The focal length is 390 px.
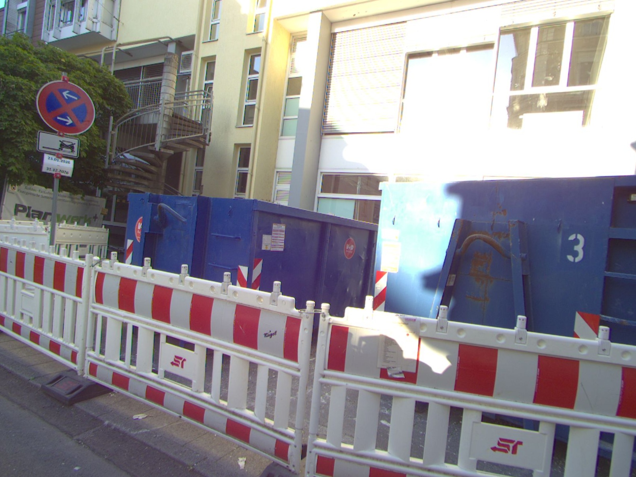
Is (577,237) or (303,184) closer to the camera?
(577,237)

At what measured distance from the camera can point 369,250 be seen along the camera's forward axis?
19.8ft

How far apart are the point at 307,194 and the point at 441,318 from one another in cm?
838

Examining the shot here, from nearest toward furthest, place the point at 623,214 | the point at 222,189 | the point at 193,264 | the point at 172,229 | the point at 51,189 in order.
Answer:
the point at 623,214
the point at 193,264
the point at 172,229
the point at 51,189
the point at 222,189

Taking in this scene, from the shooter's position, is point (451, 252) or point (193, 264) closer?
point (451, 252)

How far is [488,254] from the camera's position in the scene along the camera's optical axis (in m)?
3.32

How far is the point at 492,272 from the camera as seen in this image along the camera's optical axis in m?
3.30

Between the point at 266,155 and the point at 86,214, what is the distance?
5.38 meters

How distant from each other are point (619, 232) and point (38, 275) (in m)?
4.93

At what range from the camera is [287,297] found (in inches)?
179

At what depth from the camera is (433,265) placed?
3.67 meters

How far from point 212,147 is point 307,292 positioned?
9258mm

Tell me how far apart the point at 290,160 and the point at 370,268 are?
7.13 meters

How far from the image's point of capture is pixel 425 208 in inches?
149

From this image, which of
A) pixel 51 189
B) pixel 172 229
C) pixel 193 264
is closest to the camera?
pixel 193 264

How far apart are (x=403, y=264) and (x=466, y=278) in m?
0.64

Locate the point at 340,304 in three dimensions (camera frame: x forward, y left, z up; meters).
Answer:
(5.52, -0.32, -0.89)

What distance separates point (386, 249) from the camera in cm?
647

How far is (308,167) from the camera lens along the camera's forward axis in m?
11.4

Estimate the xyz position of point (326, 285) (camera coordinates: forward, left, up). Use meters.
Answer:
(5.18, -0.12, -0.60)

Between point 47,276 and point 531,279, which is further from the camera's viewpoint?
point 47,276

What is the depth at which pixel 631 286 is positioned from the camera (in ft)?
9.09

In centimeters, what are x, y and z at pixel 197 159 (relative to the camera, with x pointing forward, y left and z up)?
(1367, 414, 261)
